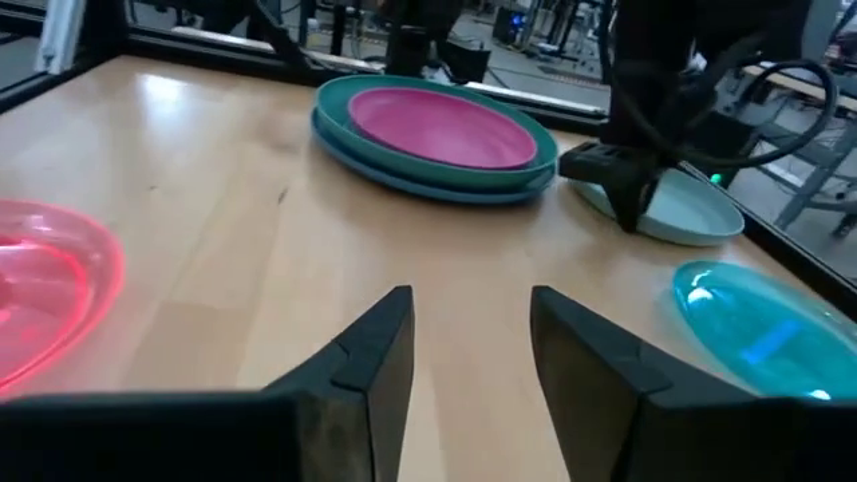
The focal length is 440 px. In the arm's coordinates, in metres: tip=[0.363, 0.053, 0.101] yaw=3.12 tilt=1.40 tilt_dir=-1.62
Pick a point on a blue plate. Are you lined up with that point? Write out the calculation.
Blue plate: at (421, 189)
Spot straight below the gripper: below the picture
Offset right in the picture ≈ -0.004 m
Offset up in the picture ≈ 0.248 m
Picture right, in the arm's axes = (cos(yaw), sin(yaw)) = (cos(3.12), sin(3.12)) = (-1.000, 0.022)
Picture up, in the arm's axes = (-sin(yaw), cos(yaw)) = (-0.022, -1.000)
Move = offset right * picture right + offset up * picture up = -0.004 * (-1.000, 0.022) + 0.248 * (-0.022, -1.000) = (-0.001, -0.248) m
Target = tip + move = (0.363, 0.053) + (-0.001, -0.248) = (0.362, -0.195) m
Length of the move = sqrt((-0.001)^2 + (-0.248)^2) = 0.248 m
Lined up (within 0.02 m)? 0.248 >= 0.02, so no
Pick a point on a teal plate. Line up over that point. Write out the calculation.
Teal plate: at (774, 335)
Spot straight below the gripper: below the picture
Offset right in the picture ≈ 0.271 m
Offset up in the picture ≈ 0.160 m
Picture right, in the arm's axes = (cos(yaw), sin(yaw)) = (cos(3.12), sin(3.12)) = (-1.000, 0.022)
Picture up, in the arm's axes = (-sin(yaw), cos(yaw)) = (-0.022, -1.000)
Move = offset right * picture right + offset up * picture up = 0.271 * (-1.000, 0.022) + 0.160 * (-0.022, -1.000) = (-0.275, -0.154) m
Target = tip + move = (0.363, 0.053) + (-0.275, -0.154) = (0.088, -0.101) m
Length of the move = sqrt((-0.275)^2 + (-0.154)^2) = 0.315 m
Lined up already (within 0.02 m)? 0.315 >= 0.02, so no
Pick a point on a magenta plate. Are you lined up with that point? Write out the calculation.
Magenta plate: at (426, 122)
Spot straight below the gripper: below the picture
Offset right in the picture ≈ -0.005 m
Offset up in the picture ≈ 0.384 m
Picture right, in the arm's axes = (cos(yaw), sin(yaw)) = (cos(3.12), sin(3.12)) = (-1.000, 0.022)
Picture up, in the arm's axes = (-sin(yaw), cos(yaw)) = (-0.022, -1.000)
Move = offset right * picture right + offset up * picture up = -0.005 * (-1.000, 0.022) + 0.384 * (-0.022, -1.000) = (-0.003, -0.384) m
Target = tip + move = (0.363, 0.053) + (-0.003, -0.384) = (0.360, -0.331) m
Length of the move = sqrt((-0.003)^2 + (-0.384)^2) = 0.384 m
Lined up (within 0.02 m)? 0.384 >= 0.02, so no
